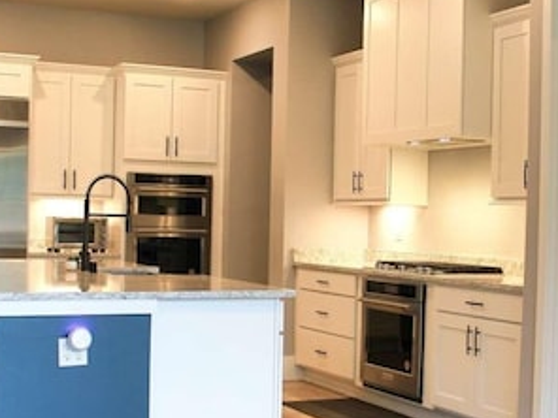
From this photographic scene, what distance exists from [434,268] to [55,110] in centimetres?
367

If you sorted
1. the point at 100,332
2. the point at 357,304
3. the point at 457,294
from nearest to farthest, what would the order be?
the point at 100,332, the point at 457,294, the point at 357,304

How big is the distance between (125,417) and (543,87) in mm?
2410

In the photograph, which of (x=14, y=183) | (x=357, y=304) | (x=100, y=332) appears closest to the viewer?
(x=100, y=332)

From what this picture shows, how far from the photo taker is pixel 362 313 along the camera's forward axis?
21.1 feet

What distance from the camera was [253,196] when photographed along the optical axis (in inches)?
337

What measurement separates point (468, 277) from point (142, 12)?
15.0ft

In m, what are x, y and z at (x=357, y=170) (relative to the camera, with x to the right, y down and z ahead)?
(0.54, -0.27, 7.12)

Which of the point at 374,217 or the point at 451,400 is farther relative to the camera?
the point at 374,217

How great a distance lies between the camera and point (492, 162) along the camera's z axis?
18.4ft

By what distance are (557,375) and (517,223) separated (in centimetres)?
145

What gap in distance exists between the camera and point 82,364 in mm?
4012

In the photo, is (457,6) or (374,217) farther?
(374,217)

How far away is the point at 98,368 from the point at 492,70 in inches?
113

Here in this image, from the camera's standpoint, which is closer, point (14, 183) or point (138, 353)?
point (138, 353)

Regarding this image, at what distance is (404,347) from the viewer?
5951 millimetres

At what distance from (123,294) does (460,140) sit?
2.60m

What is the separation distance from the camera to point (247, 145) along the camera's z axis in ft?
28.0

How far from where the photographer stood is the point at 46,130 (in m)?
8.30

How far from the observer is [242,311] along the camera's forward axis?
427 cm

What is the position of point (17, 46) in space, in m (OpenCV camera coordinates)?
(-2.13, -1.33, 8.71)

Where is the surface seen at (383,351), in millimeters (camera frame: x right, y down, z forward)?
(635, 865, 6185)

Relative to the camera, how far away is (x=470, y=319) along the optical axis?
17.6 feet
